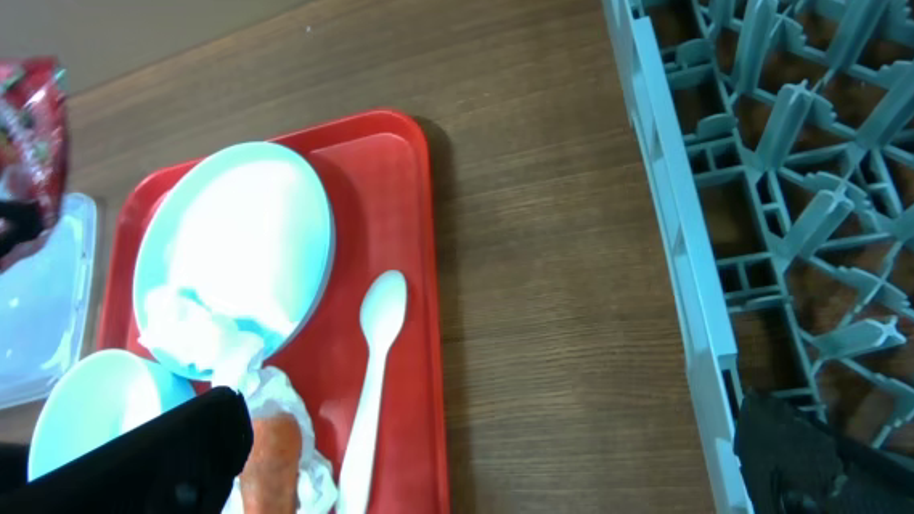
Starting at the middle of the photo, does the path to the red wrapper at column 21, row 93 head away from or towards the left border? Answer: towards
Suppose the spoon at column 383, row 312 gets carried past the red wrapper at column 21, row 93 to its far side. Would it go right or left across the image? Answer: left
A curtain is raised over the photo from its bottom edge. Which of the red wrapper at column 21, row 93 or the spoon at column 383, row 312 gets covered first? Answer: the spoon
